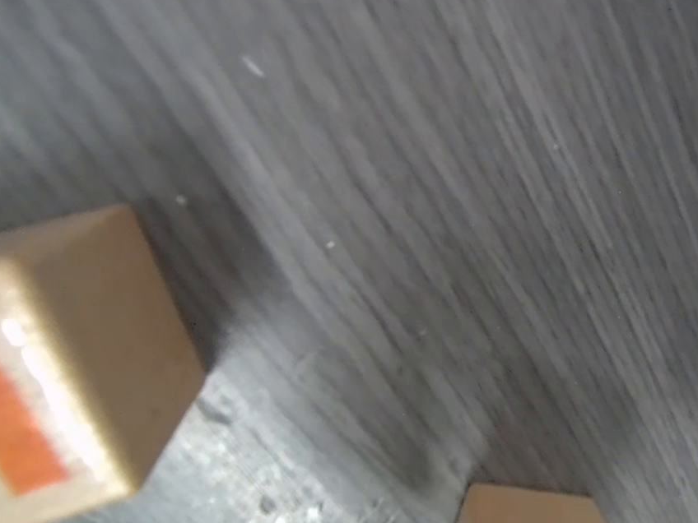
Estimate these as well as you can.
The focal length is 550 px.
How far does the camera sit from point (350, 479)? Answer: Roughly 4.3 in.
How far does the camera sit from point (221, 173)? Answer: Roughly 3.7 in.
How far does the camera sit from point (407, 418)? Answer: Roughly 4.1 in.
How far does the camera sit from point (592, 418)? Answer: Roughly 4.1 in.
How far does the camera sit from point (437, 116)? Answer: Roughly 3.6 in.
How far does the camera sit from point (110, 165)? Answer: Roughly 3.7 in.
